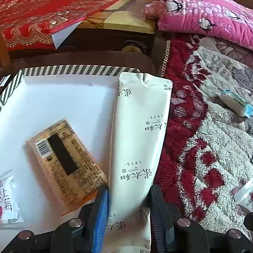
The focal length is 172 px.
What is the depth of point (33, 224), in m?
0.160
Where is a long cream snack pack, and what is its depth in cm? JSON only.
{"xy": [140, 141], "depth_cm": 12.2}
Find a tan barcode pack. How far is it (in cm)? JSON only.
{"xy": [67, 160], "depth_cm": 18.2}
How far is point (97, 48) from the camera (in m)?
0.545
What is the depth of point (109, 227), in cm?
11.0
